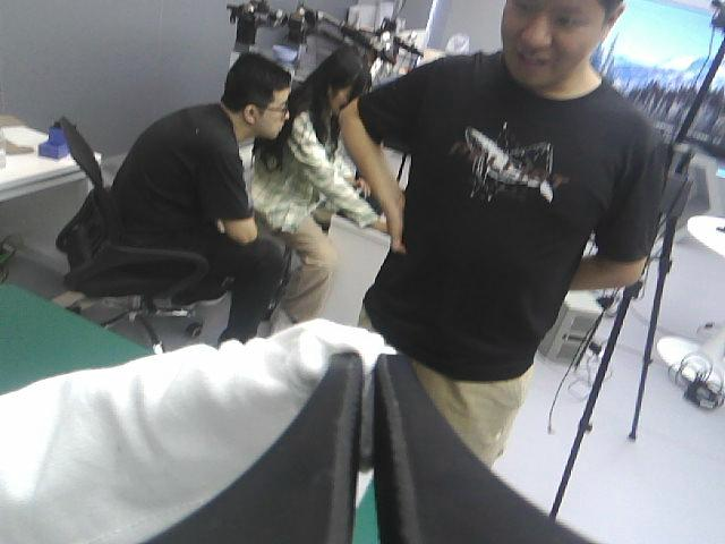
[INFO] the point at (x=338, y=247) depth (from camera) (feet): 7.4
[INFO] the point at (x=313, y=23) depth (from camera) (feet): 10.5
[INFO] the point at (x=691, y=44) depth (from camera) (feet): 13.5
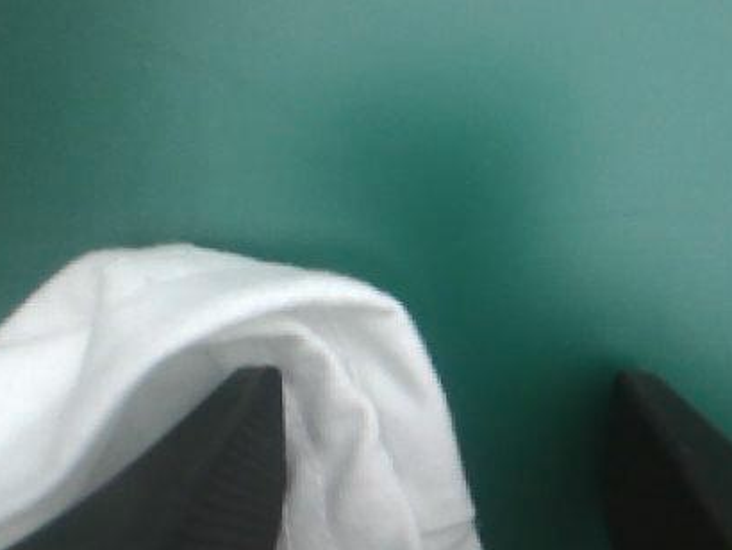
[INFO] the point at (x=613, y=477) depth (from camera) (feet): 0.4
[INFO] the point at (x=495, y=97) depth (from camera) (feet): 0.4
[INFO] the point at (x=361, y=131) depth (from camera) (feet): 0.4
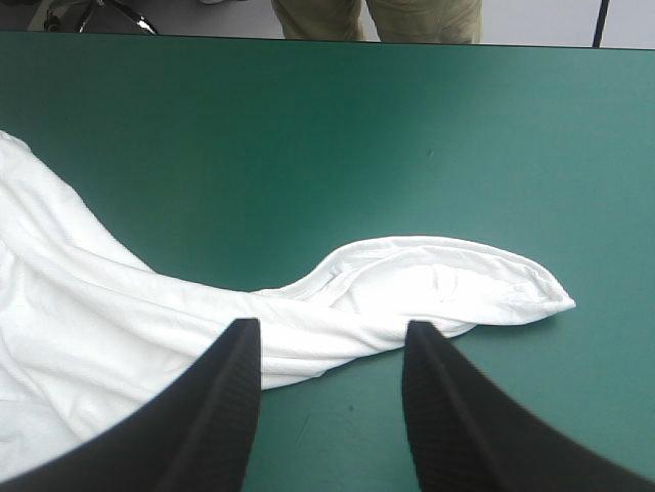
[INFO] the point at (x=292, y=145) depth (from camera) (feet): 1.7
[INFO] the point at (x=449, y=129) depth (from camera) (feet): 1.6
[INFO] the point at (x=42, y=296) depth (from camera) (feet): 1.6
